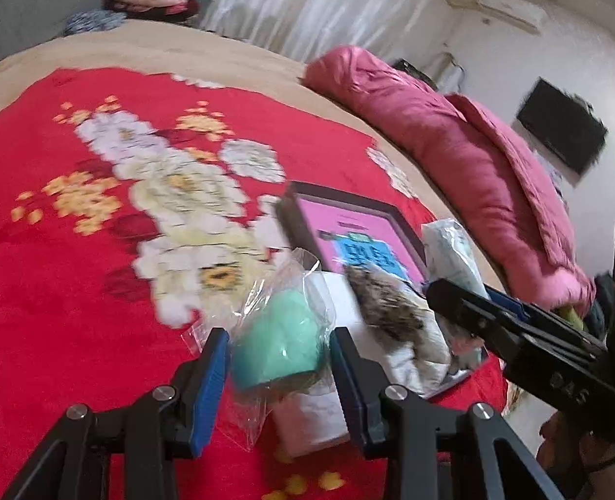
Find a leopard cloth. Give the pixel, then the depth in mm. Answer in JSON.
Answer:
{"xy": [387, 302], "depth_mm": 227}

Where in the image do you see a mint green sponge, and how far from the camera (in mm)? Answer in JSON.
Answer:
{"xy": [277, 344], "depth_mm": 103}

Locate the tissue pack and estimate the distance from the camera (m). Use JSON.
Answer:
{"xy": [451, 253], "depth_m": 0.154}

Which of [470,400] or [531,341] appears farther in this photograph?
[470,400]

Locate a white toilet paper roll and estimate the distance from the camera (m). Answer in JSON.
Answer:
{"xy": [313, 425], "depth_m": 0.156}

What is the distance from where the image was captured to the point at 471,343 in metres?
0.140

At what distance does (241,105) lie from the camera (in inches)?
22.56

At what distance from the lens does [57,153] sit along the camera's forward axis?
261 mm

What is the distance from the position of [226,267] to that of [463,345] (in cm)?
21.3

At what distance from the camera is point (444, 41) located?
262.6 cm

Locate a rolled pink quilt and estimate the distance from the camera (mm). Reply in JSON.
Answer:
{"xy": [455, 151], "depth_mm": 821}

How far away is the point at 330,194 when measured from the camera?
433 mm

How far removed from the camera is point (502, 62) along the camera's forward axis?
1.993 m

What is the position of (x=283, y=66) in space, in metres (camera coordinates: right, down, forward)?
(-0.097, -0.864, 1.217)

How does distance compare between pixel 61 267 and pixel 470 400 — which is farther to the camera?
pixel 470 400

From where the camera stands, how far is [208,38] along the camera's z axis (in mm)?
1116

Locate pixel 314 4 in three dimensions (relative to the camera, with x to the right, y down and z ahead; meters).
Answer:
(0.129, -2.260, 2.074)

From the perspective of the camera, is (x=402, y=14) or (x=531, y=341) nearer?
(x=531, y=341)

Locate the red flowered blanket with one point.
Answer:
(15, 287)

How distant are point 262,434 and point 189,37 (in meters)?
1.444

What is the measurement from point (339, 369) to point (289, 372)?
18mm

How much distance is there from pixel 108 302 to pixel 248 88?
719 millimetres

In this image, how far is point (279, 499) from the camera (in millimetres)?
157
